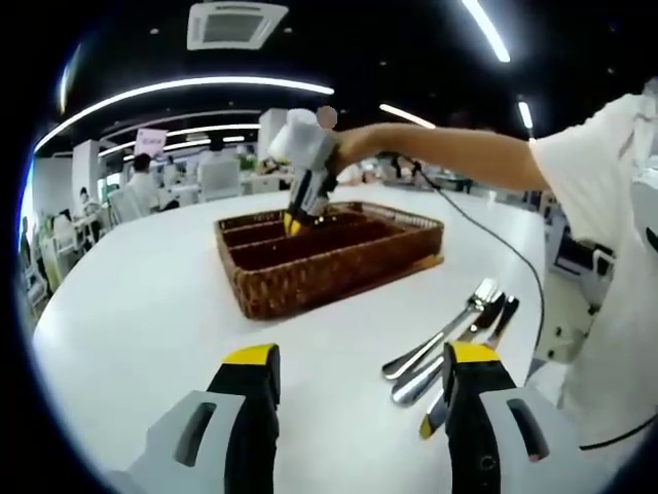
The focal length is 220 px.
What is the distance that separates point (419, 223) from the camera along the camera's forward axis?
1.368 ft

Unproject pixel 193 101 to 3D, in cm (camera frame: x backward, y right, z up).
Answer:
(-266.6, -314.8, 304.4)

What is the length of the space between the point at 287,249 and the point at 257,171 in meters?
3.083

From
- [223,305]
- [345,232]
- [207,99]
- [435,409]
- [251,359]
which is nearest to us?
[251,359]

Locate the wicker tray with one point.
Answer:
[329, 252]

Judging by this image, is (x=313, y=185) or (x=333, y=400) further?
(x=313, y=185)

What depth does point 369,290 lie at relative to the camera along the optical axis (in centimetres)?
25.5

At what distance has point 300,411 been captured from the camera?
0.112m

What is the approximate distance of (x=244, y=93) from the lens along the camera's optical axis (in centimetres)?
307.4

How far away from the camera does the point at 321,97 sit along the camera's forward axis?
3.684 metres

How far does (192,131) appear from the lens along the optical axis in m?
3.355

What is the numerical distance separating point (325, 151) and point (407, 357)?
0.256 meters

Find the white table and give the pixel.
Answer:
(134,298)

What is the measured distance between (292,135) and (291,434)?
0.297 metres

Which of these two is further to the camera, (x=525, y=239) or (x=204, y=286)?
(x=525, y=239)

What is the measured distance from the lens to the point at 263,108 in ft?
11.938

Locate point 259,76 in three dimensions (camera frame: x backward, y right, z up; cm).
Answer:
(-253.0, -155.1, 299.5)

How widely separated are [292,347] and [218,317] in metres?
0.091

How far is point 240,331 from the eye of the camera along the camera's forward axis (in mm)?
175
